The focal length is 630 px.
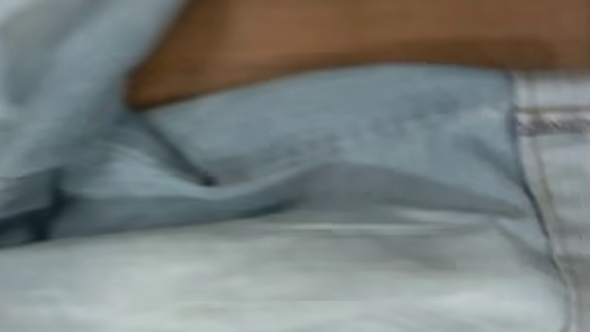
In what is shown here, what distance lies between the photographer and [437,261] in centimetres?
28.0

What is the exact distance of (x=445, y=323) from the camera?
28.6 centimetres

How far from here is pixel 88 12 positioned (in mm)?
275

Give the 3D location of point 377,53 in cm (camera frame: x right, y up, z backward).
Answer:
(3.9, 5.5, -31.3)

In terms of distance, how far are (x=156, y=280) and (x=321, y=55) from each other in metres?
0.14

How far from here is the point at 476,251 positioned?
11.05 inches

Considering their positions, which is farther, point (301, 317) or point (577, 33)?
point (577, 33)

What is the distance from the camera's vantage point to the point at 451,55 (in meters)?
0.31

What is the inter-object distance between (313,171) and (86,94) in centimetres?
11.7

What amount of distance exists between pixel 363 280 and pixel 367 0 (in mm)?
133

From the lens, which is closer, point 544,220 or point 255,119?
point 544,220

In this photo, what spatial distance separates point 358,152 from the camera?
1.041 feet

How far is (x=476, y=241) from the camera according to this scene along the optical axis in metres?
0.28

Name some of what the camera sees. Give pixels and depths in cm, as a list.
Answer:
- shorts [167, 193]: 31.6 cm
- hem [567, 210]: 29.1 cm

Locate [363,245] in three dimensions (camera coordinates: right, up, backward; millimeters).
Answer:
(29, -35, -284)

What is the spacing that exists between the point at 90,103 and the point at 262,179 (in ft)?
0.31

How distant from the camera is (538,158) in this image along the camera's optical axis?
293mm
